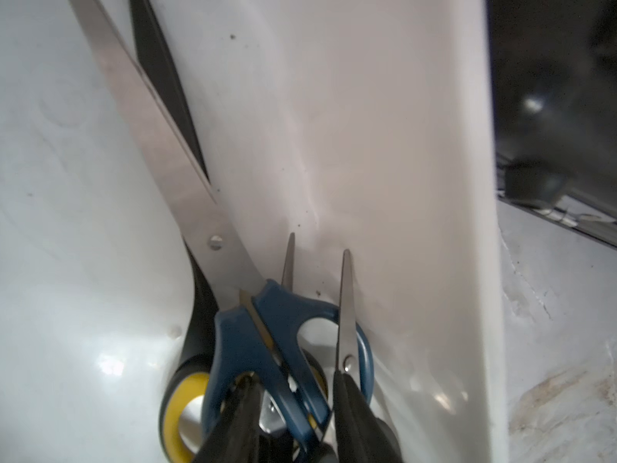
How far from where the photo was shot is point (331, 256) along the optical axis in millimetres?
109

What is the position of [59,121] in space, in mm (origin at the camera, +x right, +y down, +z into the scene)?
(-75, -31, 75)

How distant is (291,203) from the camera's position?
0.10 meters

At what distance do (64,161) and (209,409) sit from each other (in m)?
0.09

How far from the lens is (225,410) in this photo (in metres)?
0.07

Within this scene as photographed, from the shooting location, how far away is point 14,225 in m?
0.08

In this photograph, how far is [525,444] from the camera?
0.17m

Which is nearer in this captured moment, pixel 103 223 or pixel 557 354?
pixel 103 223

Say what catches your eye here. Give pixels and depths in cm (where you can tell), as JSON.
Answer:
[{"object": "box wall", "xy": [372, 161]}, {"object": "dark blue scissors", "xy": [248, 333], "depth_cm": 8.1}]

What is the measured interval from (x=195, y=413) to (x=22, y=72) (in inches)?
4.62

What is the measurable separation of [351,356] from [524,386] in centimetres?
14.3

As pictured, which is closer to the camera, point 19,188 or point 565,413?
point 19,188

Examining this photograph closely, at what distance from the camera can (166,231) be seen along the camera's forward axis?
89mm

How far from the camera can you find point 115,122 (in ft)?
0.26

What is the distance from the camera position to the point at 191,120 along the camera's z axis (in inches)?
3.31

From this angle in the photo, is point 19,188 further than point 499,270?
No

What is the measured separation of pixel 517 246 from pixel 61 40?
194 mm

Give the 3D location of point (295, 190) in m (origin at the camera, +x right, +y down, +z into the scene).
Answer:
(-0.005, -0.014, 0.098)
